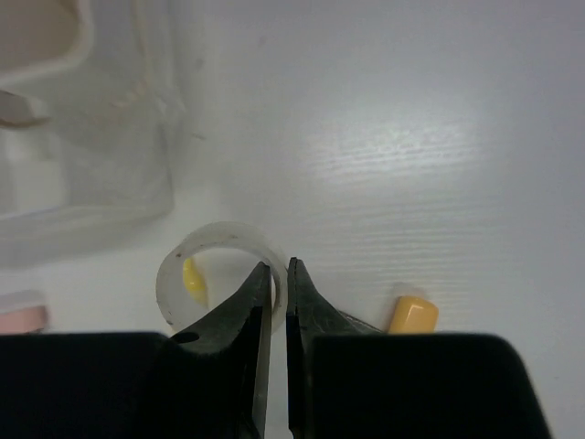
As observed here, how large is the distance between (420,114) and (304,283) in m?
0.164

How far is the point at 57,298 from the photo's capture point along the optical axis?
256 mm

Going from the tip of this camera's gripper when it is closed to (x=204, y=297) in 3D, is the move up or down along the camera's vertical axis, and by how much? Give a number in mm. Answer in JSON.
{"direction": "down", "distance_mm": 31}

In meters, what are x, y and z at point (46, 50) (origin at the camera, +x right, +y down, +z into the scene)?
(-0.104, -0.072, 0.150)

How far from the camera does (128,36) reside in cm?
14.5

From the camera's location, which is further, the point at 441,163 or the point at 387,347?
the point at 441,163

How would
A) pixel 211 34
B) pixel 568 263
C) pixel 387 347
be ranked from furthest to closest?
pixel 211 34
pixel 568 263
pixel 387 347

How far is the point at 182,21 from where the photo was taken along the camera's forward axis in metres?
0.248

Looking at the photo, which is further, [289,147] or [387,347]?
[289,147]

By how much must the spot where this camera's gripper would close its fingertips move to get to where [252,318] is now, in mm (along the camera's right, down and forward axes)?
(-5, 4, -61)

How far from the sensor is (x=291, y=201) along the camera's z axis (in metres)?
0.239

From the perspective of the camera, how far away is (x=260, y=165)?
0.241 meters

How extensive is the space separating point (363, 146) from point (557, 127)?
0.119 meters

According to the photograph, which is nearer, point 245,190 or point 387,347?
point 387,347

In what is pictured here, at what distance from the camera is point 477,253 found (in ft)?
0.740

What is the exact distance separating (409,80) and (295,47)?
78 millimetres

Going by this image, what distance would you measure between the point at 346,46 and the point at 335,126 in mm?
54

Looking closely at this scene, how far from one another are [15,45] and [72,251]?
0.520ft

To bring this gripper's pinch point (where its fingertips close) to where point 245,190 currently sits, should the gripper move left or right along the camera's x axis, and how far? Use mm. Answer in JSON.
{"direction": "left", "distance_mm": 27}

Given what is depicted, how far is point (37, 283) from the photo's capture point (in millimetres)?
258

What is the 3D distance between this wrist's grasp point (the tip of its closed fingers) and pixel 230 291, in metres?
0.104

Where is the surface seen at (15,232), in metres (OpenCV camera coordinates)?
(-0.204, 0.008, 0.260)

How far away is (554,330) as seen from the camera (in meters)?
0.220

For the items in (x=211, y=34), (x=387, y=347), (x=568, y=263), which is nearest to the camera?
(x=387, y=347)

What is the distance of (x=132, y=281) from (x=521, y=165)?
0.877ft

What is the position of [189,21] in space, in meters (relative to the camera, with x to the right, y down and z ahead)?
(-0.072, -0.139, 0.248)

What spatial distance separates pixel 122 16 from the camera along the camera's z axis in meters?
0.139
